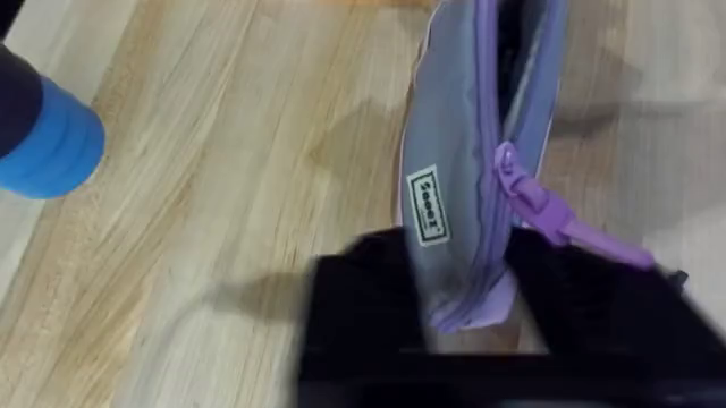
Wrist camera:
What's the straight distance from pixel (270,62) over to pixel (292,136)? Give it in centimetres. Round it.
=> 6 centimetres.
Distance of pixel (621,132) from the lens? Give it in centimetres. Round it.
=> 28 centimetres.
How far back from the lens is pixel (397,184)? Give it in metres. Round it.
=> 0.28 metres.
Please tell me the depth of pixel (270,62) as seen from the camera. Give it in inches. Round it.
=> 12 inches.
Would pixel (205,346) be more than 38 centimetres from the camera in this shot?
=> No.
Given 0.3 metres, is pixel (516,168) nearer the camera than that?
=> Yes.
